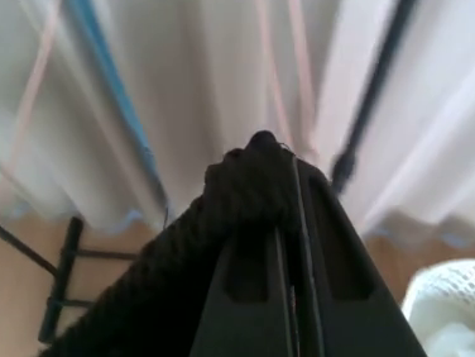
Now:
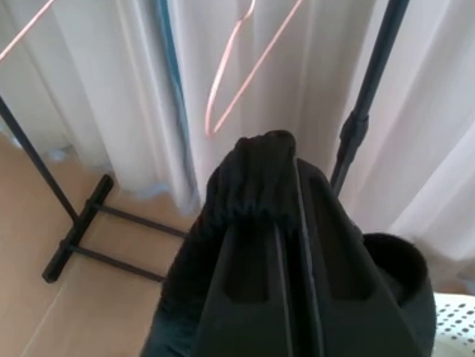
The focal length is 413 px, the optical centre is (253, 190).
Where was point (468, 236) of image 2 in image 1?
[441, 202]
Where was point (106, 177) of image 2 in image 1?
[74, 220]
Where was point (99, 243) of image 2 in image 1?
[86, 291]
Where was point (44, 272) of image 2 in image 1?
[40, 335]
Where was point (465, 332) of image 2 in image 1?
[455, 287]
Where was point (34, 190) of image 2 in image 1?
[0, 252]
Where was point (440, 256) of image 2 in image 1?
[418, 222]
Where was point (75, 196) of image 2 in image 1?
[46, 250]
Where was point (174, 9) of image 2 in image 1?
[120, 66]
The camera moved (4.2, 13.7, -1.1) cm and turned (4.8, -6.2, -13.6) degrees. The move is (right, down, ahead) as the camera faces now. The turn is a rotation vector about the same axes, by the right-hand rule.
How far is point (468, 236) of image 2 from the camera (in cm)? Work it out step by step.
In image 1: (441, 202)
Lens distortion: small
Corrected for the turn = (441, 202) rotated by (-4.8, 6.2, 13.6) degrees = (487, 291)
Shift in y = 291 - 236 = 55 px
Pixels from centre = 291 - 190 = 101 px
Depth = (focal length × move down - pixels from centre × move ahead) / shift = (413 × 13.7 - 101 × (-1.1)) / 55 = (5658.1 - (-111.1)) / 55 = 5769.2 / 55 = 104.9 cm
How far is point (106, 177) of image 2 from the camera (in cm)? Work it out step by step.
In image 1: (74, 220)
Lens distortion: small
Corrected for the turn = (74, 220) rotated by (-4.8, 6.2, 13.6) degrees = (118, 216)
Shift in y = 216 - 177 = 39 px
Pixels from centre = 216 - 190 = 26 px
Depth = (focal length × move down - pixels from centre × move ahead) / shift = (413 × 13.7 - 26 × (-1.1)) / 39 = (5658.1 - (-28.6)) / 39 = 5686.7 / 39 = 145.8 cm
